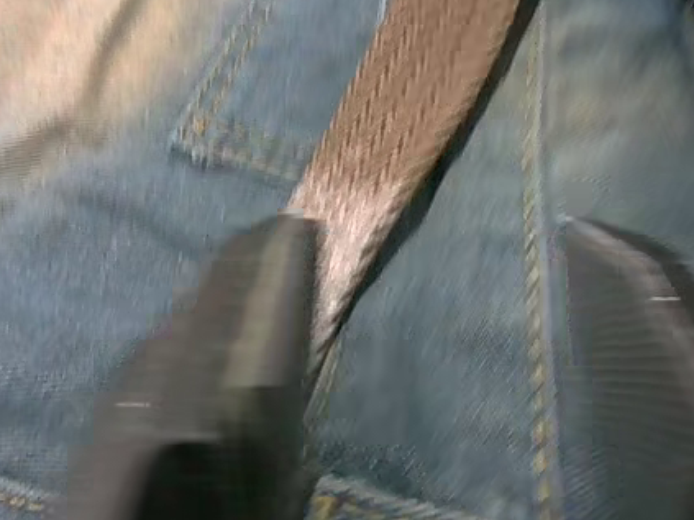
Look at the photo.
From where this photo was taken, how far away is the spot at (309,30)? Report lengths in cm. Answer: 17.3 centimeters
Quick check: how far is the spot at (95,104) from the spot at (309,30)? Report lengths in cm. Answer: 6.2 centimeters
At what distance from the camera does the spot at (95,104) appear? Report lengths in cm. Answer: 18.1 centimeters
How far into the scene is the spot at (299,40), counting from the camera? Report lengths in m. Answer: 0.172 meters
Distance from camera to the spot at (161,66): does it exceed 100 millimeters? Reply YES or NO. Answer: YES
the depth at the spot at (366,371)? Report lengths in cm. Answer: 12.2 centimeters
